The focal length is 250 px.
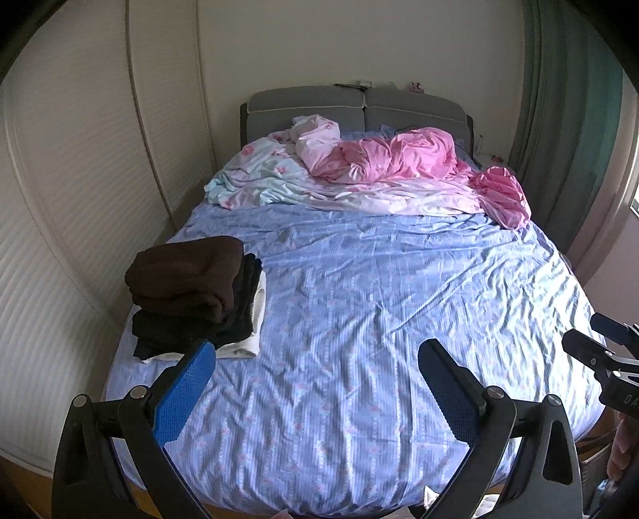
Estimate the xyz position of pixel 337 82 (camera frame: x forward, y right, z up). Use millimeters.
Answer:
(1511, 170, 1481)

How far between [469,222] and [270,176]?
83.9cm

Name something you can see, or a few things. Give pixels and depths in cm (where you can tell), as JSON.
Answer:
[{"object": "wrinkled blue sheet", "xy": [380, 300], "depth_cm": 59.7}, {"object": "green curtain", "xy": [567, 120]}, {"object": "grey headboard", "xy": [360, 108], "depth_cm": 148.4}]

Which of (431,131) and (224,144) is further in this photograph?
(224,144)

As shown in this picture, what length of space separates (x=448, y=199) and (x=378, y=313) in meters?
0.560

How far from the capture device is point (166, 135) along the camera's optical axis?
1.232 m

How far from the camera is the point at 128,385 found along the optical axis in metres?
0.429

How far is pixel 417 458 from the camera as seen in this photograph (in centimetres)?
34.4

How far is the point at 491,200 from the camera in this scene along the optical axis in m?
0.810

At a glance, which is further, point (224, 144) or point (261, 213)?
point (224, 144)

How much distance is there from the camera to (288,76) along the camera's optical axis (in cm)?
148.5

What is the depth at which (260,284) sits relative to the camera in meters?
0.605

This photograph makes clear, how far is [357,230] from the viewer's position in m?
0.730

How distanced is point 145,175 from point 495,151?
9.433ft

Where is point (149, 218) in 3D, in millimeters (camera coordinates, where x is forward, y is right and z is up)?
(1225, -1009, 320)

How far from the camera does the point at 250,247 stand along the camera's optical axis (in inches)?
27.53

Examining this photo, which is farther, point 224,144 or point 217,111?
point 224,144

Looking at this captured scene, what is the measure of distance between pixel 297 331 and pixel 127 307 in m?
1.096
